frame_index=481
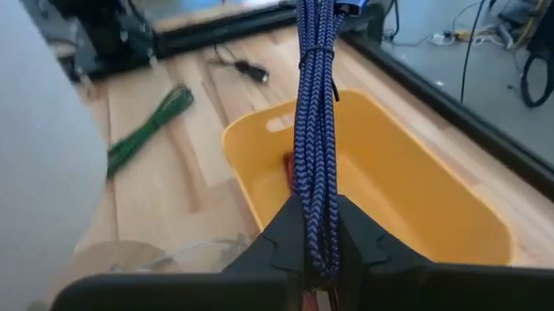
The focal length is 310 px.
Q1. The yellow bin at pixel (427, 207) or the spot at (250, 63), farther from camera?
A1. spot at (250, 63)

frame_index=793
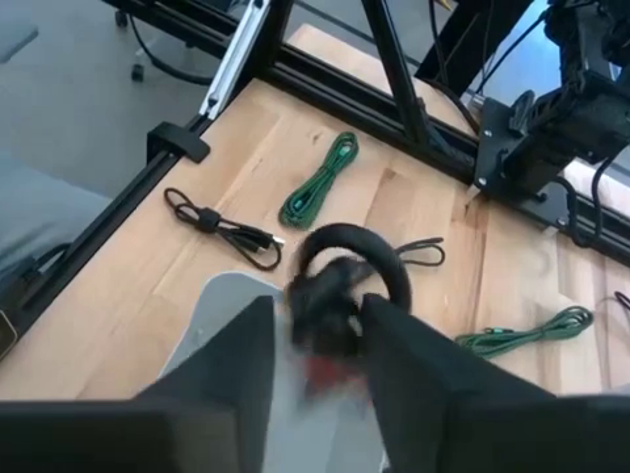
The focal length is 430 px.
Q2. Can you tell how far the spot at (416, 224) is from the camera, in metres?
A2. 0.484

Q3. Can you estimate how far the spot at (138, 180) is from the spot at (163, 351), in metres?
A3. 0.172

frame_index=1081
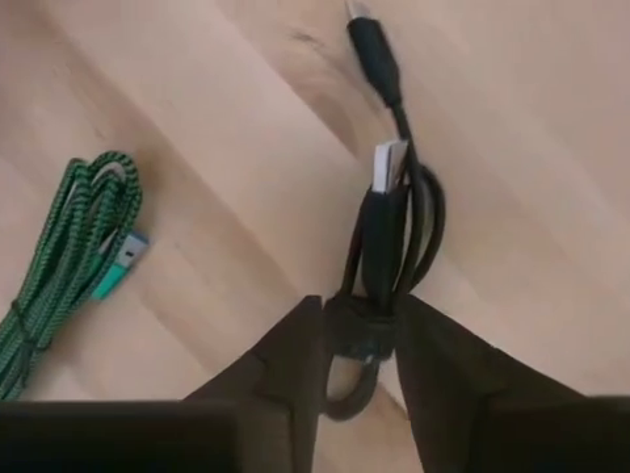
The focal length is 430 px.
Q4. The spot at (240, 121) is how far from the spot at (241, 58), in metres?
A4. 0.019

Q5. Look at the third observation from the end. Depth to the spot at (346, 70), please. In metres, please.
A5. 0.464

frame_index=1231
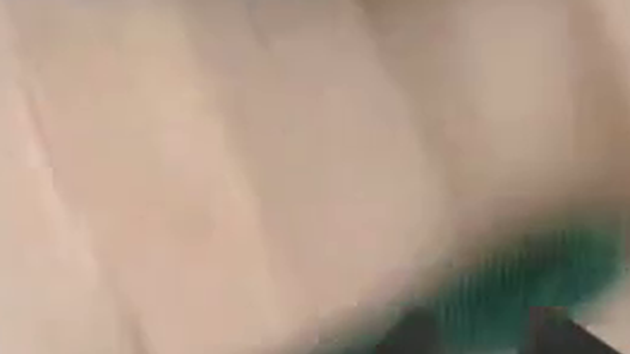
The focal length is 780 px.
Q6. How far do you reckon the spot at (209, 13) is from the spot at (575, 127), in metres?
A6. 0.097

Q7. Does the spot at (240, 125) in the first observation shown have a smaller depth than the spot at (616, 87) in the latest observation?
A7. No

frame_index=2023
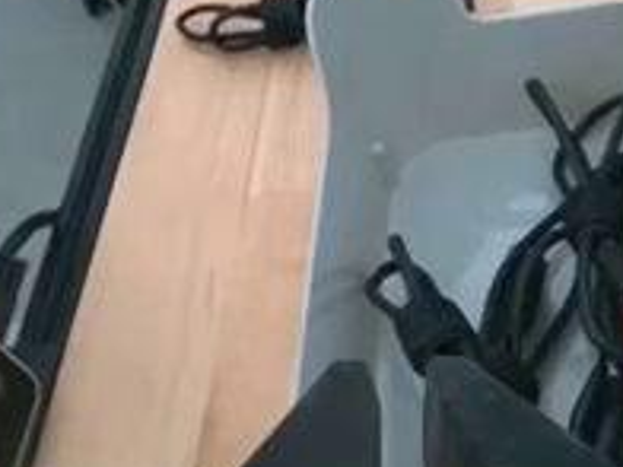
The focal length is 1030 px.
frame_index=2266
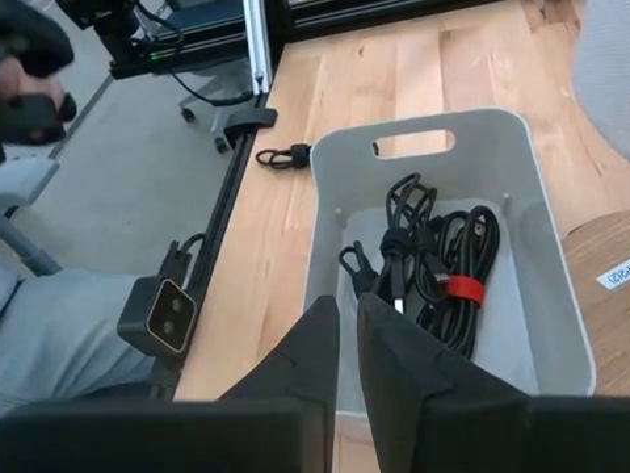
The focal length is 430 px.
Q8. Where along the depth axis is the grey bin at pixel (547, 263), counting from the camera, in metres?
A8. 0.222

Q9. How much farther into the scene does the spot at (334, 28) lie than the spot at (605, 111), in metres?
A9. 0.445

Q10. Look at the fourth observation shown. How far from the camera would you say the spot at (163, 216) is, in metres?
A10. 0.216

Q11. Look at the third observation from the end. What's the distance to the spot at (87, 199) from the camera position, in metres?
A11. 0.225

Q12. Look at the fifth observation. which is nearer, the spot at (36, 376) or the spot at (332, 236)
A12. spot at (332, 236)

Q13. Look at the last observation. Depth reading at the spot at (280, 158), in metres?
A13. 0.433

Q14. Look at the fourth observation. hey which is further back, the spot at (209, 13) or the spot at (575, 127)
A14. spot at (209, 13)

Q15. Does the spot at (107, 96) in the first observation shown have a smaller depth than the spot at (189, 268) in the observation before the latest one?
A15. No

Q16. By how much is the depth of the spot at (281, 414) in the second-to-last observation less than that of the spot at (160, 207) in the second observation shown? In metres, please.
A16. 0.069

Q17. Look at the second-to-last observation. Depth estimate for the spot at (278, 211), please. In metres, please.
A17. 0.365

